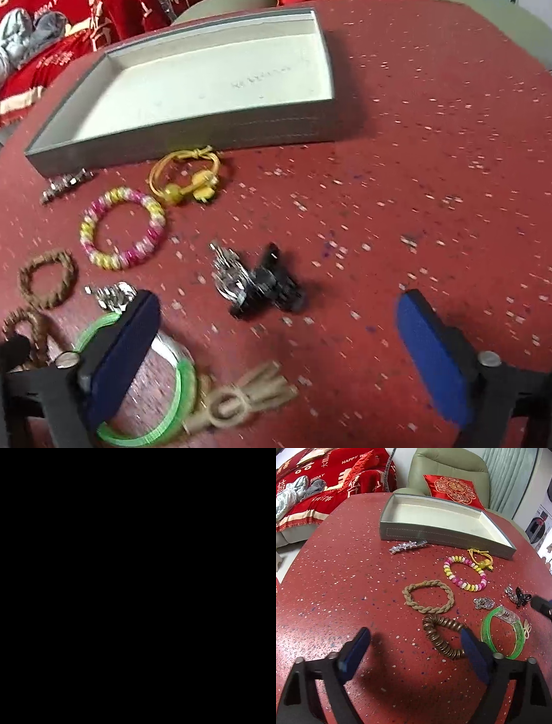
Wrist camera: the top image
Q: From the table @ x=491, y=191, how far is the beige hair clip @ x=239, y=402?
Options: 108 cm | 61 cm | 20 cm | 35 cm
A: 20 cm
Q: What's the camera's distance to the beige hair clip @ x=239, y=402?
Options: 13 cm | 25 cm
A: 13 cm
Q: Between the point at x=310, y=80 and the table @ x=491, y=191, which is further from where the shot was taken?
Options: the point at x=310, y=80 | the table @ x=491, y=191
A: the point at x=310, y=80
